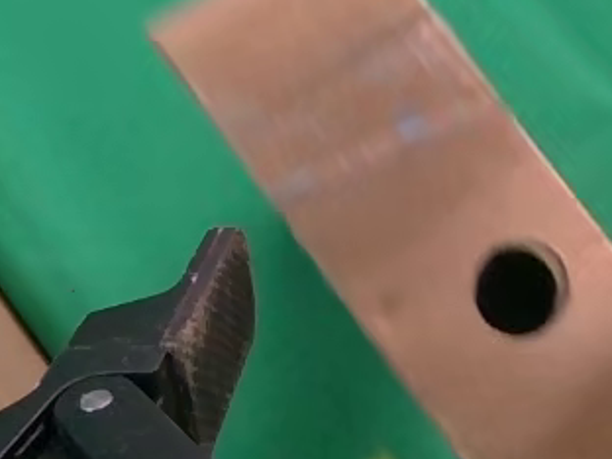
Operator: Say the depth of the point at (191, 167). (Unit: millimetres) Just the number.
Robot: 408
Operator: Say the depth of the point at (130, 195). (Unit: millimetres) Just the number.
Robot: 409
Operator: Say the depth of the point at (51, 2). (Unit: millimetres) Just the number.
Robot: 416
Operator: Say the depth of the point at (512, 108). (Unit: millimetres) Just the number.
Robot: 401
Operator: Say the depth of the point at (120, 161). (Unit: millimetres) Just the number.
Robot: 410
Operator: Say the depth of the point at (51, 187). (Unit: millimetres) Just the number.
Robot: 412
